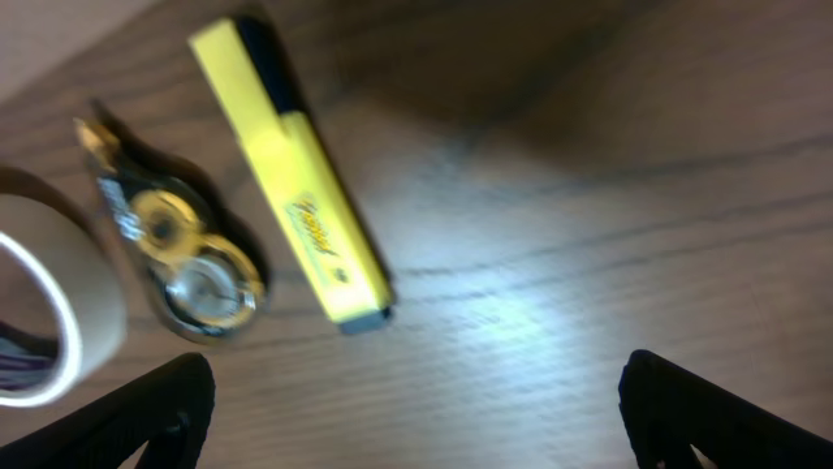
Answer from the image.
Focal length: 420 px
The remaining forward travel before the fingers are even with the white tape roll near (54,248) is 0.078 m.
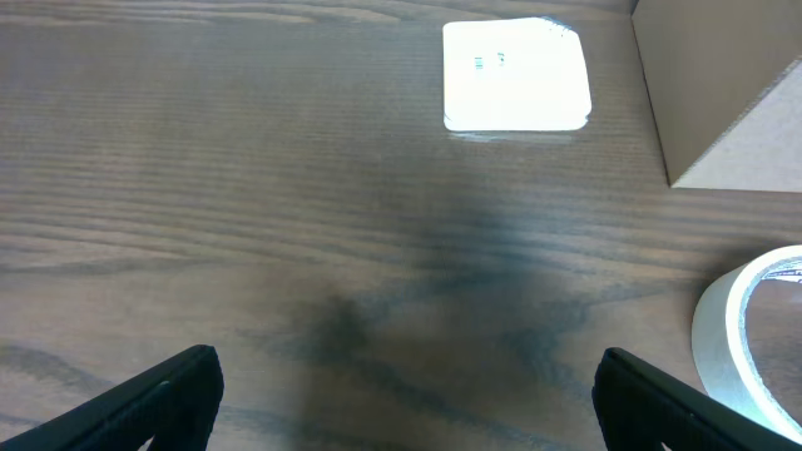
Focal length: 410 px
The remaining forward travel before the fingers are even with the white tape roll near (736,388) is 0.037 m.
